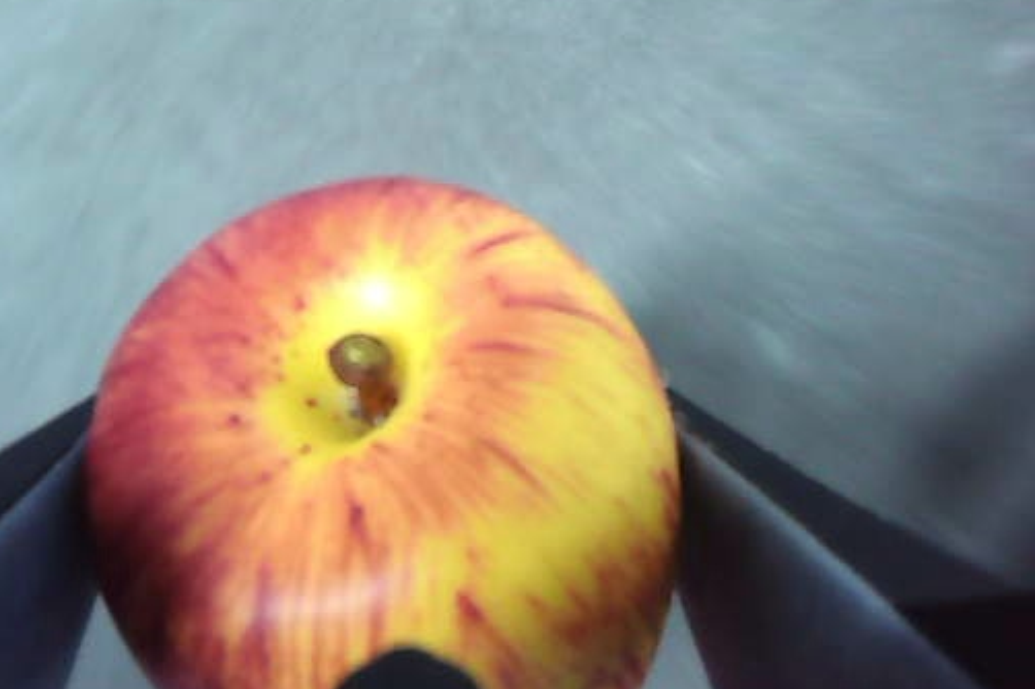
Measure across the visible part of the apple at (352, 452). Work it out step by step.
Physical size ~ 6.5 cm
Edge pixels: (87, 452), (677, 452)
Size in pixels = 677 - 87 = 590 px
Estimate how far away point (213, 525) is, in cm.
8.8
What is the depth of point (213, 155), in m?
0.31
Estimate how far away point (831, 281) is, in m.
0.27
